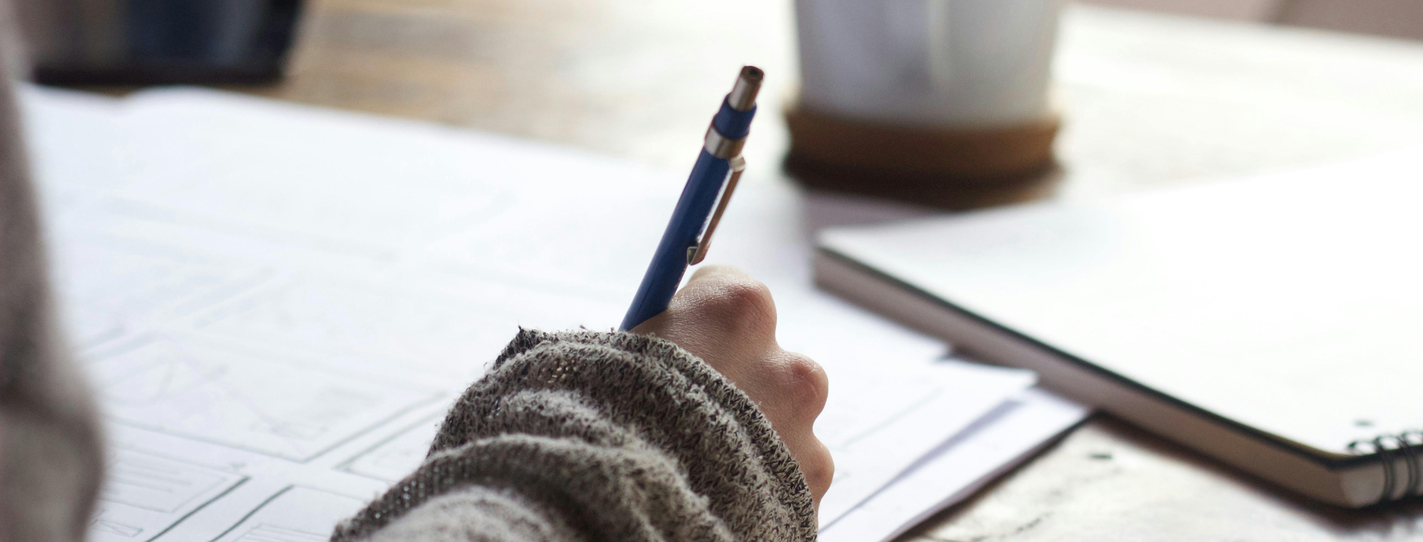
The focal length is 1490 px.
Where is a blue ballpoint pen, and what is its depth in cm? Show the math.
Position in the image: (699, 199)
Opposite edges: (625, 330), (759, 69)
Span in the image = √((759 − 625)² + (330 − 69)²) = 293 px
Actual span ≈ 8.3 cm
Depth = focal length × actual span ÷ span in the image = 1490 × 8.3 ÷ 293 = 42.2 cm
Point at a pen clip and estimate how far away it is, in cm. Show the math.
Position in the image: (716, 215)
Opposite edges: (692, 265), (743, 158)
Span in the image = √((743 − 692)² + (265 − 158)²) = 119 px
Actual span ≈ 3.4 cm
Depth = focal length × actual span ÷ span in the image = 1490 × 3.4 ÷ 119 = 42.6 cm
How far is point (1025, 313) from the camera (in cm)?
56.9
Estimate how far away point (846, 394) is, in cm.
53.9
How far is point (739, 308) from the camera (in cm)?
44.5
